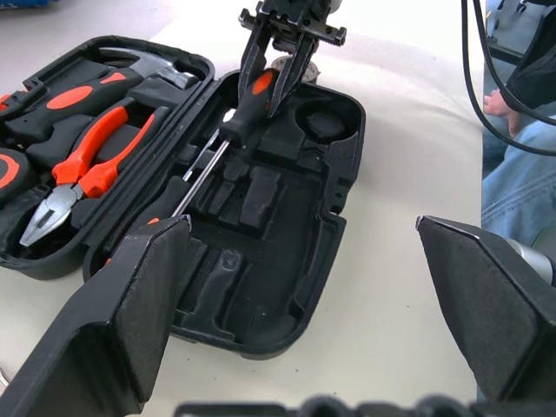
[request] From where this photo was taken, how far away is the point at <157, 148>, in centimeters? Just the number.
[reply] 26.1
[request] Is the point at <490, 334> or is the point at <238, 266> the farther one from the camera?
[reply] point at <238, 266>
[request] How far from the camera would you say the point at <374, 179> is, in centimeters? Just the number.
[reply] 29.1
